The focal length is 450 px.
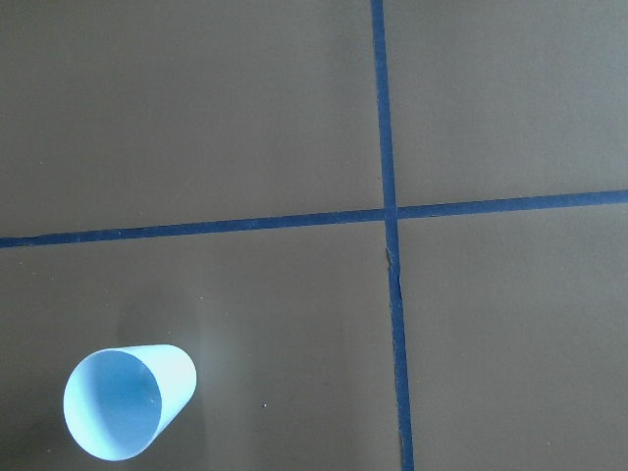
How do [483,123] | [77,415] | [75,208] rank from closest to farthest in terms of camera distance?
[77,415] < [483,123] < [75,208]

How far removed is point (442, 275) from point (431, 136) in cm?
11.6

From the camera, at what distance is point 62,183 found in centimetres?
42.9

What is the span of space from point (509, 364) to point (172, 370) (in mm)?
265

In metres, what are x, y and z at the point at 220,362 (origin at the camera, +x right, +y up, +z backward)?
(-0.083, -0.112, -0.395)

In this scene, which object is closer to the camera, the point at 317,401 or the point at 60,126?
the point at 317,401

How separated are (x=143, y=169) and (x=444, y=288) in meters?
0.287

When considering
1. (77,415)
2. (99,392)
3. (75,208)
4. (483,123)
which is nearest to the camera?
(77,415)

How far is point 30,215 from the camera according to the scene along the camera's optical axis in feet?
1.415

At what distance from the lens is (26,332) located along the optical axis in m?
0.424

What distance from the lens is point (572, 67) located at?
36.9 centimetres

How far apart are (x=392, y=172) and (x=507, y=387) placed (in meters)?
0.196

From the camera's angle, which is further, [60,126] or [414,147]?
[60,126]

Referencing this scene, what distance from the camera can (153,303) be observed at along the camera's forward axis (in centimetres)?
40.8

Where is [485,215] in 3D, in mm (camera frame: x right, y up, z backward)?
(139, 15, -372)

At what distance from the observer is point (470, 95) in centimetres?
38.0

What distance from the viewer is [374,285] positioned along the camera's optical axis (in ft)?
1.249

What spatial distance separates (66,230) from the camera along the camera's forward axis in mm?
425

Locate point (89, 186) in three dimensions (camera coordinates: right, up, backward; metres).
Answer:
(-0.211, 0.044, -0.424)

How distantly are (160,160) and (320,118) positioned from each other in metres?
0.151

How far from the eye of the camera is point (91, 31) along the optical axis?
435mm

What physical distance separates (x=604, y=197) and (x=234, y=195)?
0.305 meters

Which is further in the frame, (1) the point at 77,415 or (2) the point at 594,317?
(2) the point at 594,317
